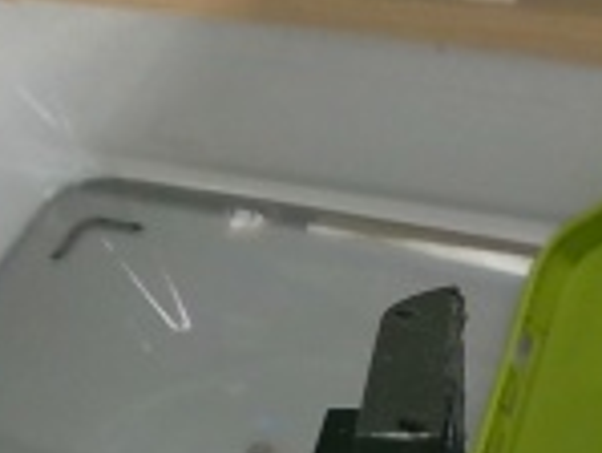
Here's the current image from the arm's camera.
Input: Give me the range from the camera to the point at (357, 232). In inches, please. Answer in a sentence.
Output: From the viewpoint of this photo, the point at (357, 232) is 10.5 in away.
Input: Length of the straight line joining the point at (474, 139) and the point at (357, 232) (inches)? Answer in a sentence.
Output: The distance from the point at (474, 139) to the point at (357, 232) is 1.9 in.
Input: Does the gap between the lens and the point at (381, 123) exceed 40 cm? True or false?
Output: False
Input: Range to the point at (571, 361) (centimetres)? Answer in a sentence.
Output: The point at (571, 361) appears at a camera distance of 19.7 cm.
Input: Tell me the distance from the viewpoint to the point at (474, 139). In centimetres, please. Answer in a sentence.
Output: The point at (474, 139) sits 24.3 cm from the camera.
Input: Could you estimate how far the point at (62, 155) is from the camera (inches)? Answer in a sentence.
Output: The z-distance from the camera to the point at (62, 155) is 12.8 in.
